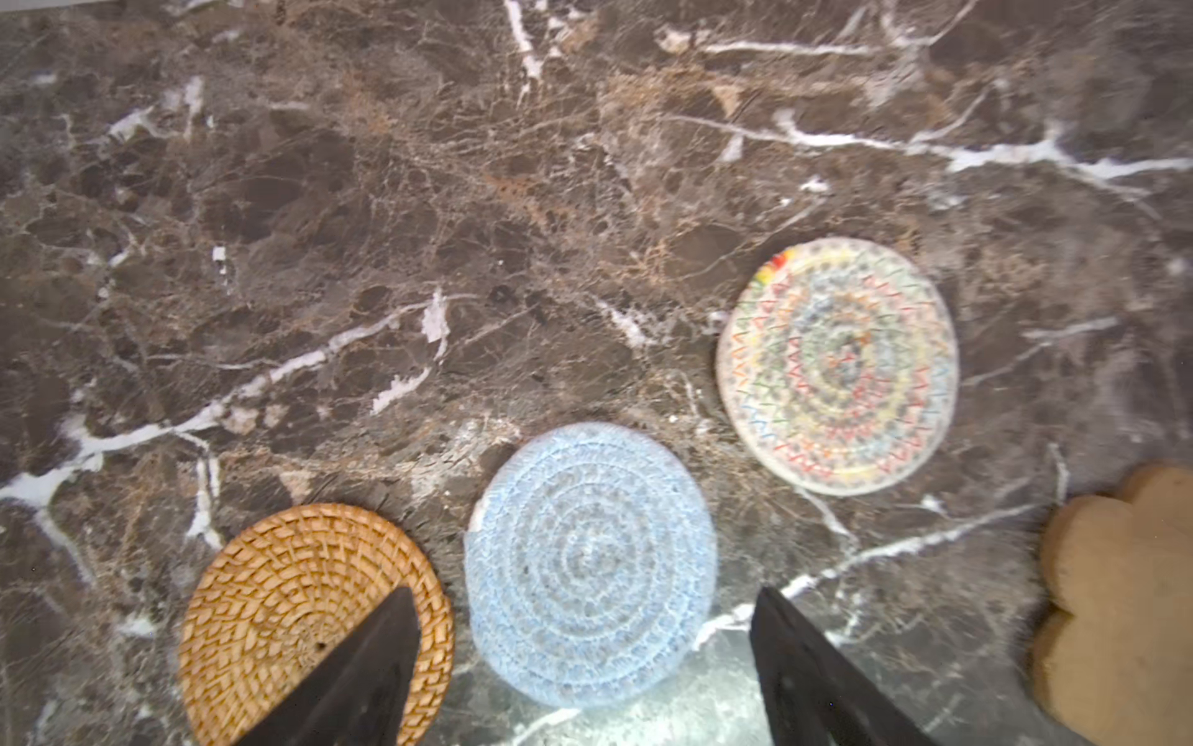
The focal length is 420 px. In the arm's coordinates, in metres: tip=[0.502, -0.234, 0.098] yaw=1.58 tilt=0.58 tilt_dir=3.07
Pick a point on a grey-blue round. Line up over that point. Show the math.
Grey-blue round: at (590, 539)
Where the gripper would land: (567, 526)
Error right in the image ~ 0.010 m
Error up in the image ~ -0.005 m
Image right, in the arm's axes = (cos(yaw), sin(yaw)) = (cos(1.58), sin(1.58)) = (-0.009, 1.000)
Image up, in the arm's axes = (-sin(yaw), cos(yaw)) = (-1.000, -0.009)
Move = error right * image right + error up * image up = 0.010 * (-0.009, 1.000) + (-0.005) * (-1.000, -0.009) = (0.005, 0.010) m
Target = tip + move = (0.502, -0.234) + (0.005, 0.010) = (0.507, -0.224) m
Length of the move = sqrt(0.005**2 + 0.010**2) = 0.011 m
Lined up before the move (within 0.02 m)? 0.011 < 0.02, so yes
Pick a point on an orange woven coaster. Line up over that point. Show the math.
Orange woven coaster: at (296, 581)
Where the gripper would land: (567, 526)
Error right in the image ~ -0.109 m
Error up in the image ~ -0.018 m
Image right, in the arm's axes = (cos(yaw), sin(yaw)) = (cos(1.58), sin(1.58)) = (-0.009, 1.000)
Image up, in the arm's axes = (-sin(yaw), cos(yaw)) = (-1.000, -0.009)
Move = error right * image right + error up * image up = -0.109 * (-0.009, 1.000) + (-0.018) * (-1.000, -0.009) = (0.019, -0.109) m
Target = tip + move = (0.502, -0.234) + (0.019, -0.109) = (0.521, -0.343) m
Length of the move = sqrt(0.019**2 + (-0.109)**2) = 0.111 m
Lined up before the move (within 0.02 m)? 0.111 >= 0.02, so no
